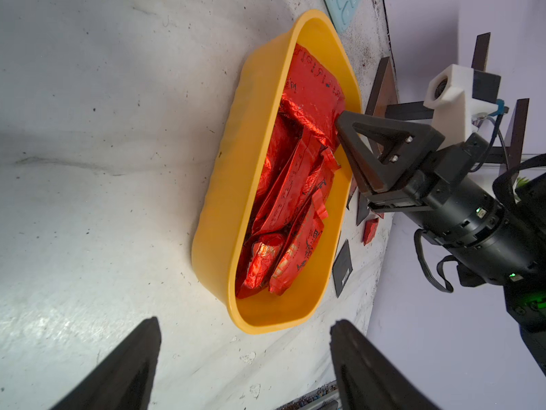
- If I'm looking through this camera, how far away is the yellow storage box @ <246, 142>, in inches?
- Close to 6.6 inches.
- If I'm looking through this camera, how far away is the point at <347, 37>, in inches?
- Close to 14.8 inches.
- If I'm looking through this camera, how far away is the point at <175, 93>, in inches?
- Close to 6.5 inches.
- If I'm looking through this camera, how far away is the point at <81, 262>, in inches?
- Close to 5.1 inches.
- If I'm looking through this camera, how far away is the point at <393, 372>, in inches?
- Close to 2.9 inches.
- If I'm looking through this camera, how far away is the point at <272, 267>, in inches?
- Close to 8.8 inches.
